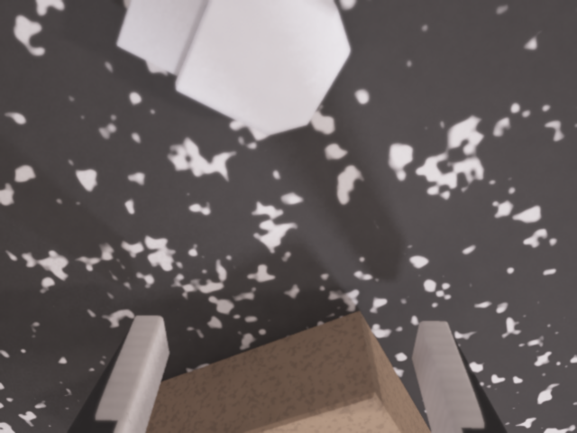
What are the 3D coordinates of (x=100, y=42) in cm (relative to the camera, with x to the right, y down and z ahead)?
(-3.7, -3.5, 9.2)

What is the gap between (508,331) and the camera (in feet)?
0.446

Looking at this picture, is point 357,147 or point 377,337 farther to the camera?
point 377,337

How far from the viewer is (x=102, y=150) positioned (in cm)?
10.4

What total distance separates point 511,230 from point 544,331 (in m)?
0.041

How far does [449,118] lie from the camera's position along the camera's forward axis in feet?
0.329

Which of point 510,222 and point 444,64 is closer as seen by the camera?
point 444,64

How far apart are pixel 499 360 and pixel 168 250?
0.346ft

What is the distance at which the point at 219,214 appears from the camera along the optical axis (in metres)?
0.114

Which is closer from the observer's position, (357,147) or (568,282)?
(357,147)

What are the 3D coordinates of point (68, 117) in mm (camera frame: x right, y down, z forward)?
(-48, -21, 100)

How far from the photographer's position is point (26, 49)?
0.092m

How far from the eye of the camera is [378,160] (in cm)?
10.6

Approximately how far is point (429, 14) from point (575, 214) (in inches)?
2.49

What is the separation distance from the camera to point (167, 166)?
106 millimetres

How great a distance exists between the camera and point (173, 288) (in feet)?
0.415

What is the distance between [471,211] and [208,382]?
8.8 centimetres
